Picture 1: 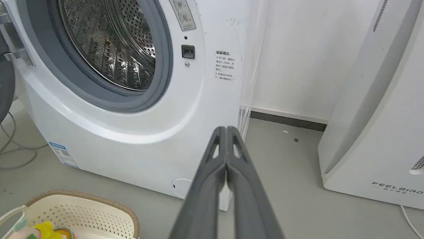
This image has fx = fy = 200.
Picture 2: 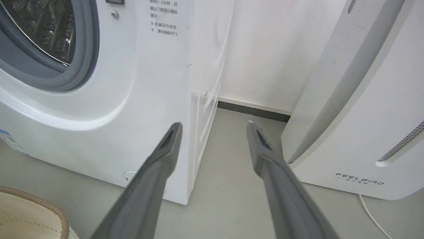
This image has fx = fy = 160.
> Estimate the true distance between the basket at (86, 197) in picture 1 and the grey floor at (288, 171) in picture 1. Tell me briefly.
roughly 64.2 cm
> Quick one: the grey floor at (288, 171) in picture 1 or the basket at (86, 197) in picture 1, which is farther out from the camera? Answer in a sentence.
That's the grey floor.
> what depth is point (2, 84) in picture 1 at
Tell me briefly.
Close to 45.0 cm.
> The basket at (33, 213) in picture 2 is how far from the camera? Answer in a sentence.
It's 33.0 cm away.
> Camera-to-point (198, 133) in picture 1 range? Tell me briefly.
Around 41.9 cm.
